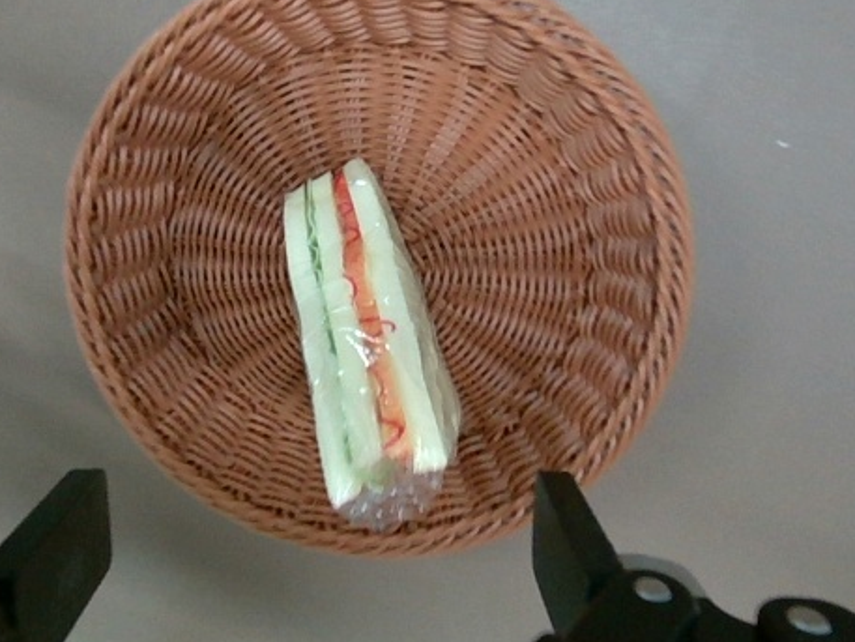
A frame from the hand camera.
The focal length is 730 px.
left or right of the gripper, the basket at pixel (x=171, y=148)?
left

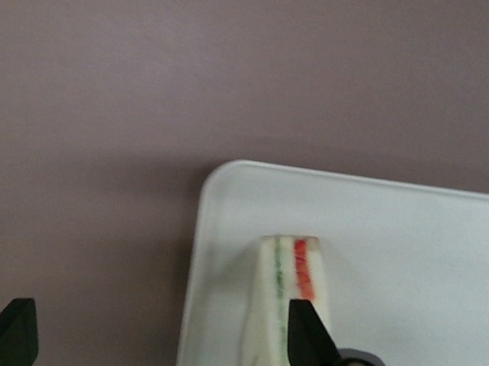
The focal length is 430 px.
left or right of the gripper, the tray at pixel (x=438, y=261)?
right

